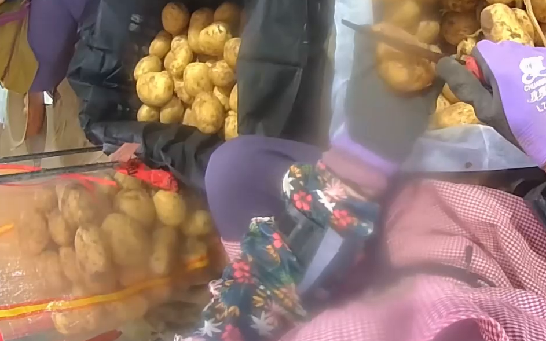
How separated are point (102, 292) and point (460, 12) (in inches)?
29.33

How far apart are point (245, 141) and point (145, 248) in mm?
297

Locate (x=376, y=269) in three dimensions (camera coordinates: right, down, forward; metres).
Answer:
(0.108, 0.112, 0.373)

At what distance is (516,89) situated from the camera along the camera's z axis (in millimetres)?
224

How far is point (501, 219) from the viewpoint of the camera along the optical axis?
0.34 metres

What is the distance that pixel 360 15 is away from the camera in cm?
43.5

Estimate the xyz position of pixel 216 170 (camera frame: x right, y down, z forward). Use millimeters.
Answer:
(-66, 1, 412)

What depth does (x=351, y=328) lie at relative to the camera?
0.21 m

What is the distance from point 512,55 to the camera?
226 mm

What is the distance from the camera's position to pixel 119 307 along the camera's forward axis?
0.58 m

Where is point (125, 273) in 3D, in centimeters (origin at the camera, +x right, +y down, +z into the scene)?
(-26.0, 17.5, 55.4)

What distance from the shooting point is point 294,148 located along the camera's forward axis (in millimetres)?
403

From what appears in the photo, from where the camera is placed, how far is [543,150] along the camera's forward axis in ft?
0.72

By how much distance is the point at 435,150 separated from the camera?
1.278 feet
